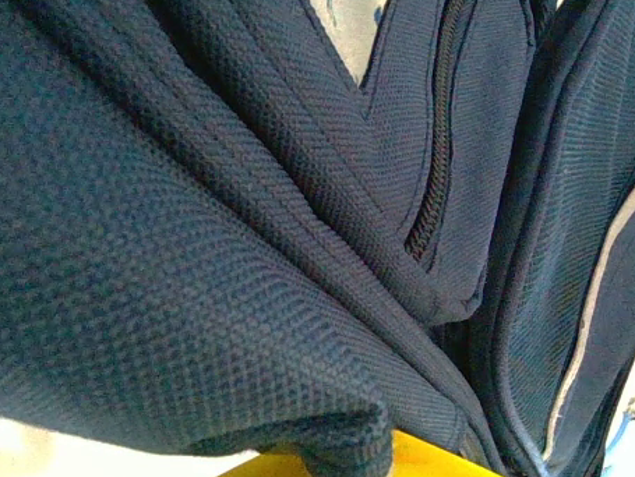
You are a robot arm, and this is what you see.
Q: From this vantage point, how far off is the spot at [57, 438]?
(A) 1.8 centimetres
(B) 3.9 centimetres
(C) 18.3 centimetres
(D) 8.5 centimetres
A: C
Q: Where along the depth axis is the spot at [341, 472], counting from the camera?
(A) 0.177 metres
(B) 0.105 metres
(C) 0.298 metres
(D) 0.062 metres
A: D
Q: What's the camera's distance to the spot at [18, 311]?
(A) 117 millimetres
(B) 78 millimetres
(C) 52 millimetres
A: C
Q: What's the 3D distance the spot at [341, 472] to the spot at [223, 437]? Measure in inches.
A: 0.6 inches.
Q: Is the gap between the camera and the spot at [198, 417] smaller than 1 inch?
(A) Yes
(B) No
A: B
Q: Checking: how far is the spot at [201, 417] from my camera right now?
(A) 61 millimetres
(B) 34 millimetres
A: A
